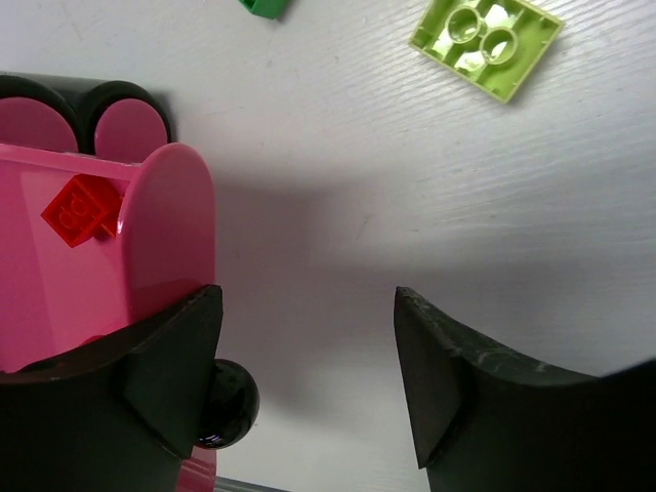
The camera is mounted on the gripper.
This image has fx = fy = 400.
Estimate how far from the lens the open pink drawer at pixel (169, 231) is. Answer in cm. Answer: 11.6 centimeters
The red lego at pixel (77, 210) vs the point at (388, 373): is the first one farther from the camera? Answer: no
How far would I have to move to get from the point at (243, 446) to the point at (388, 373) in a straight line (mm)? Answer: 168 millimeters
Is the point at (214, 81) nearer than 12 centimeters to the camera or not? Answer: no
